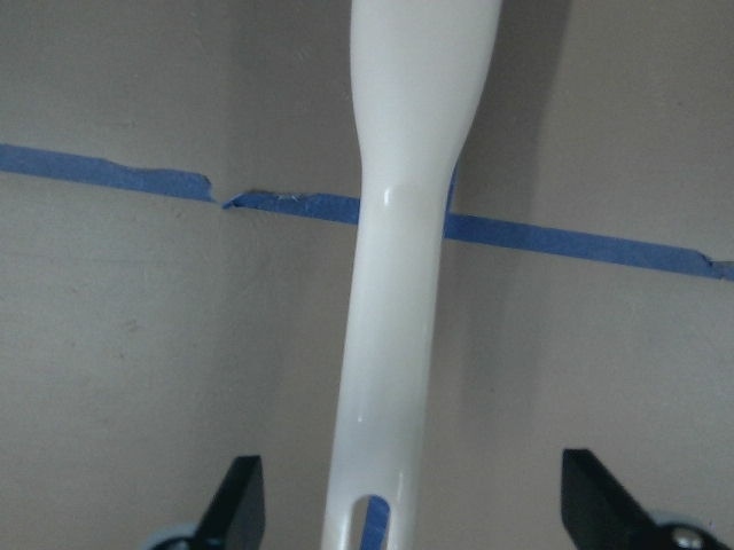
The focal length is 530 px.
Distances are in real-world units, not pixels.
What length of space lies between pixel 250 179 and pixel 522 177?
0.099 m

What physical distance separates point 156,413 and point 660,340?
0.206m

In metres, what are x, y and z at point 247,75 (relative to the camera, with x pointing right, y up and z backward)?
(-0.042, 0.070, -0.185)

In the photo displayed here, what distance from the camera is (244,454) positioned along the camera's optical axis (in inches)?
8.89

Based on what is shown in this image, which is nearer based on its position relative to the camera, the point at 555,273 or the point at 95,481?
the point at 555,273

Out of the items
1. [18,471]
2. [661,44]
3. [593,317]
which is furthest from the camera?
[18,471]

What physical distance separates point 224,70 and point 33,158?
0.254ft

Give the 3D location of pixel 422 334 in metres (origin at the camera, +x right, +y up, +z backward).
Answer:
(0.014, -0.015, -0.139)

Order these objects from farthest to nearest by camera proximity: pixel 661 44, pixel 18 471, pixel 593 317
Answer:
pixel 18 471
pixel 593 317
pixel 661 44

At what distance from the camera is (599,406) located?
21.9 cm

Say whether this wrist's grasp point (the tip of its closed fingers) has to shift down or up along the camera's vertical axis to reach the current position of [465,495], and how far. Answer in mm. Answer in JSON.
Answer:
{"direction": "down", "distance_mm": 37}

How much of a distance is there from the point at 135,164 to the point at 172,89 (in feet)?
0.099

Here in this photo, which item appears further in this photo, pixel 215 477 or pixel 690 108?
pixel 215 477

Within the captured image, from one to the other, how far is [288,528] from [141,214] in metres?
0.149

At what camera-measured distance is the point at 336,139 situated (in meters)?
0.190

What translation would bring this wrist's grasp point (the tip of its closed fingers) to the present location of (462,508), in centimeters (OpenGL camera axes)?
(2.9, -4.3, -7.2)

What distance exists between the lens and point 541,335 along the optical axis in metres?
0.210

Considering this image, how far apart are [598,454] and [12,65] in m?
0.269

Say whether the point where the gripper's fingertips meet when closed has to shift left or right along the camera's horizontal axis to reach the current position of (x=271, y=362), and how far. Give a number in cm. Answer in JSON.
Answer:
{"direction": "left", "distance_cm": 5.1}

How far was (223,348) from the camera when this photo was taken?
213 millimetres

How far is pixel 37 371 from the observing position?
216mm

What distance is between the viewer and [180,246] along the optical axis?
201 mm

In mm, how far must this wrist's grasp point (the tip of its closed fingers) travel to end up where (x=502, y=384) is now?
71

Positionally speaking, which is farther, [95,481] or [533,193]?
[95,481]

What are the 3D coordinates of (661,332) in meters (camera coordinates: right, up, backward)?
(0.116, -0.022, -0.210)

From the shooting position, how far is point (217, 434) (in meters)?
0.223

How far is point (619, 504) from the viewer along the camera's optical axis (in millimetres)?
116
